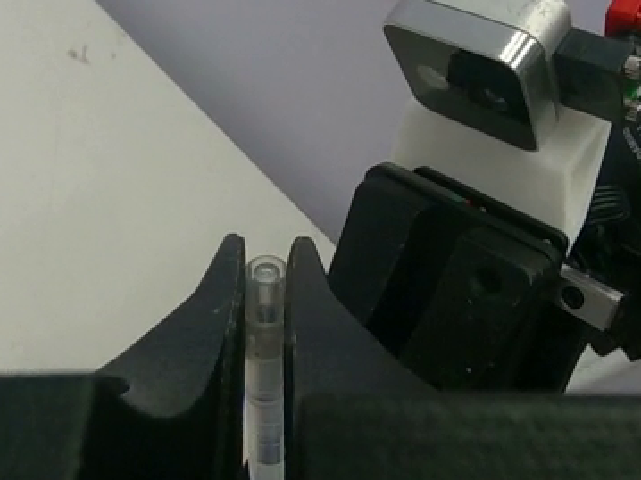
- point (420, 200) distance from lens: 19cm.
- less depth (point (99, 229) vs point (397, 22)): Point (397, 22).
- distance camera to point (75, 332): 54cm.
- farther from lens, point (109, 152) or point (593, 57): Point (109, 152).
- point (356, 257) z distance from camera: 19cm.
